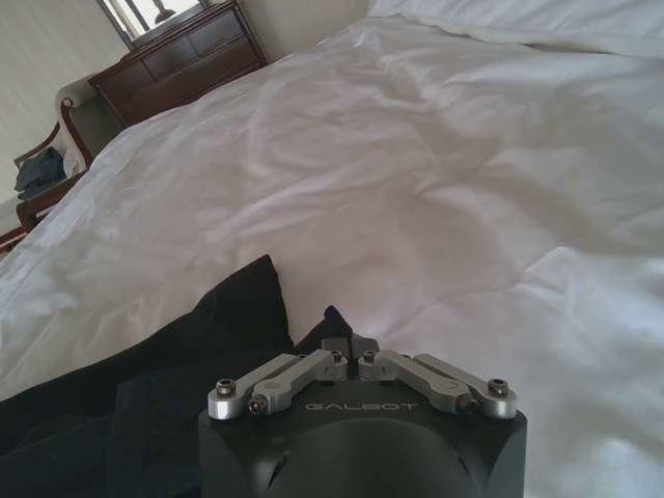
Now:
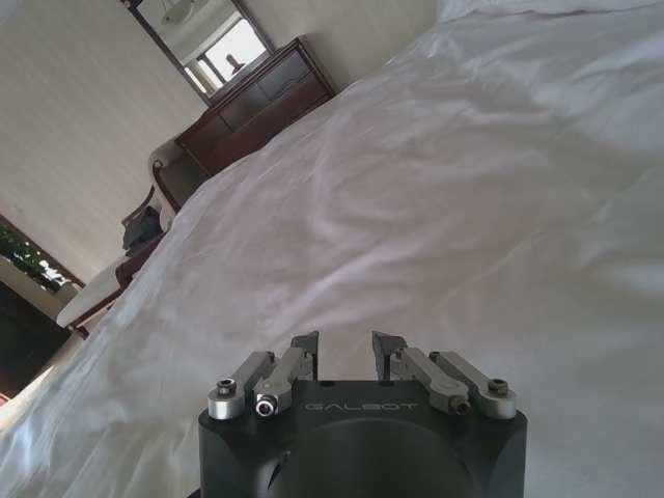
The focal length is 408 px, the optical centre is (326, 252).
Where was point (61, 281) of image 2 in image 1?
out of view
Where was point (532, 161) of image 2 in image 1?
[410, 134]
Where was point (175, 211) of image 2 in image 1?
[87, 154]
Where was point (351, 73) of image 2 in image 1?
[283, 45]
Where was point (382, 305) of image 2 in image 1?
[299, 217]
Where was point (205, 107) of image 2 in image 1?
[127, 50]
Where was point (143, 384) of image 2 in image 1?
[91, 281]
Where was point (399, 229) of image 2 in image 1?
[316, 172]
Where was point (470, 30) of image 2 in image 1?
[390, 30]
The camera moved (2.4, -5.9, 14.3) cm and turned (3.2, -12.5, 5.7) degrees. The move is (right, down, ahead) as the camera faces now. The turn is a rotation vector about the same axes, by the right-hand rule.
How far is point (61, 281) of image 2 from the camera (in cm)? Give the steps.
In image 1: out of view, so can't triangulate
Estimated depth ≈ 464.6 cm
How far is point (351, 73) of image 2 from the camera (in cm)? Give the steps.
In image 1: (283, 45)
Lens distortion: small
Without the rotation = (283, 45) rotated by (-3.2, 12.5, -5.7) degrees = (353, 74)
Shift in x = 353 - 351 = 2 px, too small to triangulate
Estimated depth ≈ 310.5 cm
